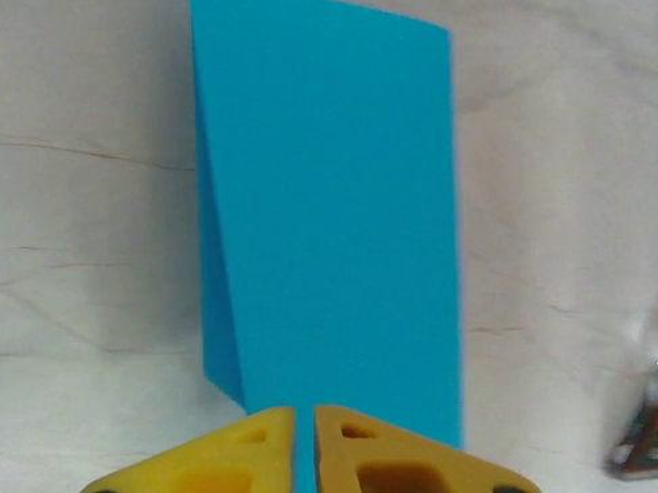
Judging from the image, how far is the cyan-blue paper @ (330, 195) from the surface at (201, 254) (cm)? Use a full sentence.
In the real scene, the cyan-blue paper @ (330, 195) and the surface at (201, 254) are separated by 3.9 cm, point to point.
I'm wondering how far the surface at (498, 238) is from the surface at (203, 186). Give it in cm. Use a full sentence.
The segment joining the surface at (203, 186) and the surface at (498, 238) has a length of 11.7 cm.
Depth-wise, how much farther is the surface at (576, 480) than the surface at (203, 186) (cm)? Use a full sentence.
The difference in camera distance, the surface at (576, 480) minus the surface at (203, 186), is 11.6 cm.
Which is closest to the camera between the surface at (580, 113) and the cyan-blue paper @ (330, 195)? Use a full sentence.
Between the surface at (580, 113) and the cyan-blue paper @ (330, 195), the one more in the foreground is the cyan-blue paper @ (330, 195).
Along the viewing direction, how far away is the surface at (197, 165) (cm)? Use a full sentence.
Judging by eye, the surface at (197, 165) is 13.9 cm from the camera.
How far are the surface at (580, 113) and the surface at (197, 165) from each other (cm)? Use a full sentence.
The surface at (580, 113) and the surface at (197, 165) are 15.8 cm apart.
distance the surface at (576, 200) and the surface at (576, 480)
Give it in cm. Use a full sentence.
The distance from the surface at (576, 200) to the surface at (576, 480) is 13.3 cm.
